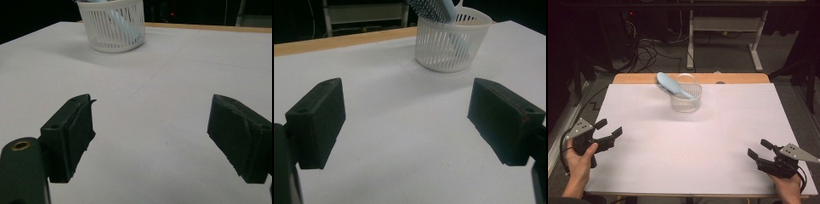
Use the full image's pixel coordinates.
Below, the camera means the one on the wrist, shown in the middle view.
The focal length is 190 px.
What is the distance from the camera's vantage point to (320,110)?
77 millimetres

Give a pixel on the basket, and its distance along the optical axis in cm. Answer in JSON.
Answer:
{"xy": [452, 40], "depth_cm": 31.8}

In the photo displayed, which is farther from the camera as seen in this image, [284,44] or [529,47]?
[529,47]

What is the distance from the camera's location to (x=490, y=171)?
8.79 inches

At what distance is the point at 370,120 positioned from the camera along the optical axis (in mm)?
253

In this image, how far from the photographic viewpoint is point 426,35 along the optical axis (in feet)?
1.08

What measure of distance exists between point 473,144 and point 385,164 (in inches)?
4.72

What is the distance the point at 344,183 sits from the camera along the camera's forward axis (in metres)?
0.18

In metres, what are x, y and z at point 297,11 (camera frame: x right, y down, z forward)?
(-0.867, -0.698, 1.357)

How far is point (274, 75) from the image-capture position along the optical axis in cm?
29.3

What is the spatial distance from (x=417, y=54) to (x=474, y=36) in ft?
0.36

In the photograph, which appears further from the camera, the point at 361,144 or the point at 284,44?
the point at 284,44

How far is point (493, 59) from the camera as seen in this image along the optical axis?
449mm

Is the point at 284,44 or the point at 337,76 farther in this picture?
the point at 284,44

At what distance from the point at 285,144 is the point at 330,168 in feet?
0.49

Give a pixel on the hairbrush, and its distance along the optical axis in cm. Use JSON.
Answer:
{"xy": [435, 9], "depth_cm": 27.9}

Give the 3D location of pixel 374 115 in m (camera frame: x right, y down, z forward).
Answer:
(-0.051, 0.019, 0.261)

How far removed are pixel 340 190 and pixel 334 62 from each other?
0.25m

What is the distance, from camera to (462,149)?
24.1cm
